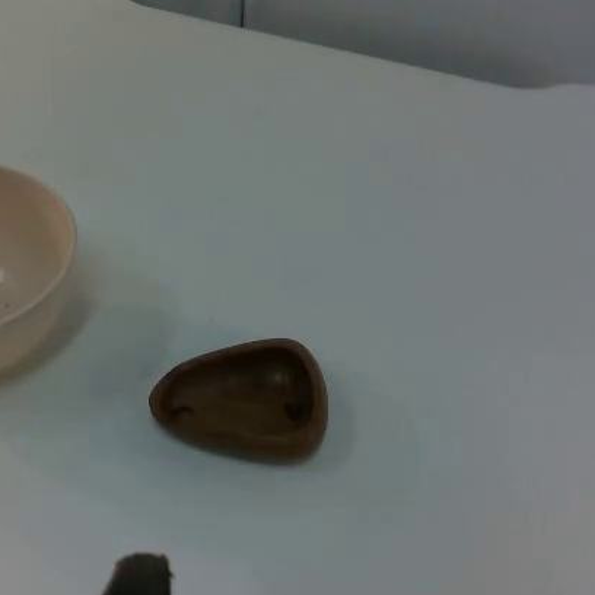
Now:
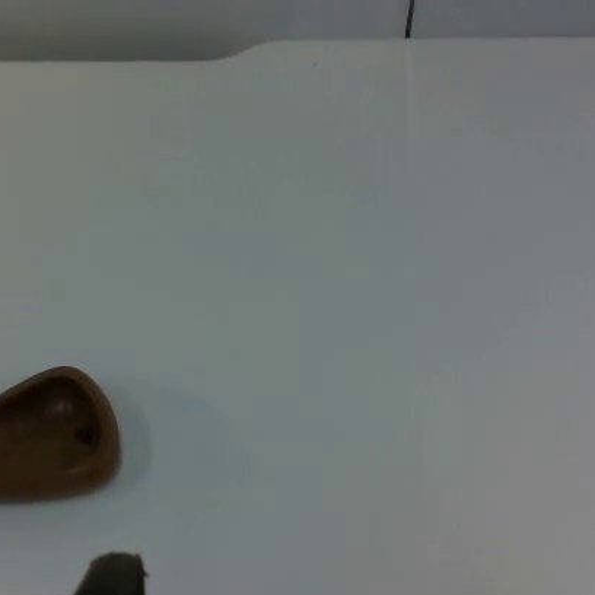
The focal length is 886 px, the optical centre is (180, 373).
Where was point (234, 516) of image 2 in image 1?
[417, 532]
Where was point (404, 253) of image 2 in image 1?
out of view
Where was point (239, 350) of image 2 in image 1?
[465, 376]
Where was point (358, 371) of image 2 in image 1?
[585, 432]
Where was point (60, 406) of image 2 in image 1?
[278, 376]
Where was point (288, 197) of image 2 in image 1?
[557, 241]
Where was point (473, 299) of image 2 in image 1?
out of view
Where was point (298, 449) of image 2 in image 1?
[500, 489]
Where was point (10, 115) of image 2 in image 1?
[300, 96]
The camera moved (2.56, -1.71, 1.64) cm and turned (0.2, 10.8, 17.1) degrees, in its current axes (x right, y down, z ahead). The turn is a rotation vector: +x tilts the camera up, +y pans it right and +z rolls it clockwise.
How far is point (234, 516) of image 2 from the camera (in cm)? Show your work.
In image 1: (417, 532)
Lens distortion: small
With the camera's turn undone = (417, 532) rotated by (-0.2, -10.8, -17.1) degrees = (282, 480)
Disparity in x = 282 - 234 = 48 px
Pixels from centre = 282 - 180 = 102 px
Depth = (focal length · move right - pixels from centre · move ahead) / disparity = (886 · 2.56 - 102 · 1.64) / 48 = (2268.16 - 167.28) / 48 = 2100.88 / 48 = 43.8 cm
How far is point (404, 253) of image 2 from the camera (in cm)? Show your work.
In image 1: out of view, so can't triangulate
Depth ≈ 56.2 cm
